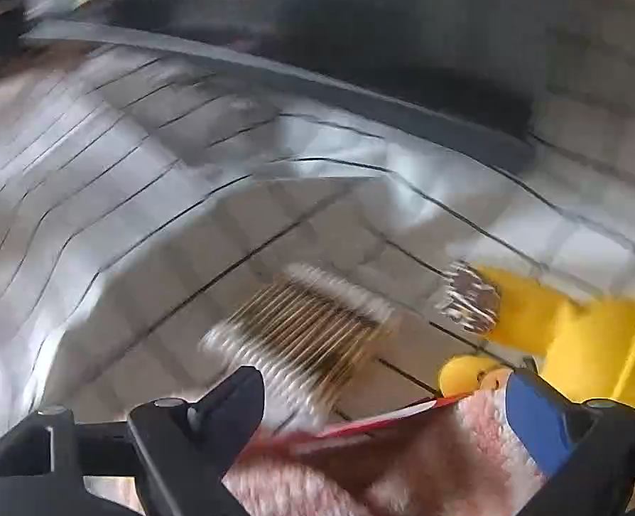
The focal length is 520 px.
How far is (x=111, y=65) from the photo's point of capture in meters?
0.527

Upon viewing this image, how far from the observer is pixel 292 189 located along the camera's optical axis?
339 mm

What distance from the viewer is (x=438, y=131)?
0.915ft

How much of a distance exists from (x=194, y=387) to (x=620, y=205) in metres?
0.258

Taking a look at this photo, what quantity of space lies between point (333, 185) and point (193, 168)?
0.095 metres

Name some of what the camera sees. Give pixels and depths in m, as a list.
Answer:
- yellow toy (580, 334): 0.180 m

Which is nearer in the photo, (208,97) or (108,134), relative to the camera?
(108,134)

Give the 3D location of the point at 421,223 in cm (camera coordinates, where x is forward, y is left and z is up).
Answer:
(33.9, -6.6, 2.2)

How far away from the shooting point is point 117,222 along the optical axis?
1.066 ft

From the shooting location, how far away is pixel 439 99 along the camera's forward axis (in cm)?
27.4

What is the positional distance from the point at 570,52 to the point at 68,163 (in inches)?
14.88

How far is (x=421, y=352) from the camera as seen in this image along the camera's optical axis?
0.274m

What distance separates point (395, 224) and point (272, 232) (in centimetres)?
8.0

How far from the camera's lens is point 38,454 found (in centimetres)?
7.7

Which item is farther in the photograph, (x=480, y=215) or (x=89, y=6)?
(x=89, y=6)

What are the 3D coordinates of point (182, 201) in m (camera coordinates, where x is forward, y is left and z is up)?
(0.328, 0.084, 0.034)

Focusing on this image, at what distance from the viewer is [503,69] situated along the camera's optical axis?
23.8 centimetres

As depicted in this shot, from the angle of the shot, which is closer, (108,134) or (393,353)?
(393,353)
